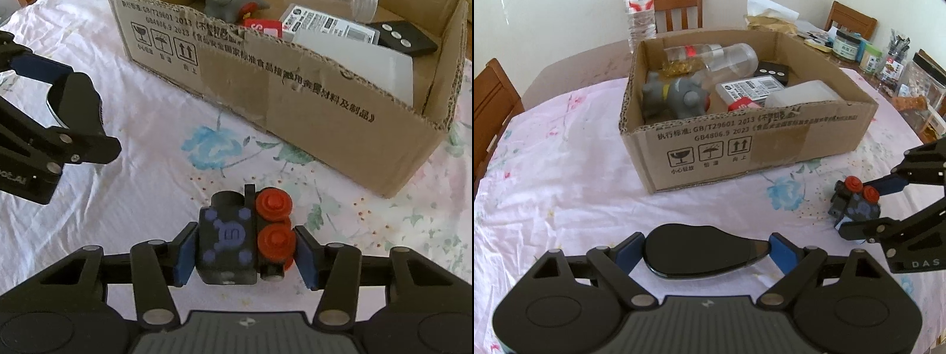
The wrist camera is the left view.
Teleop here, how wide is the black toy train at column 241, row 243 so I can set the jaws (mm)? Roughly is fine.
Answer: 42 mm
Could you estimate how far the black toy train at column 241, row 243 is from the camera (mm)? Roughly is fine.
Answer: 124 mm
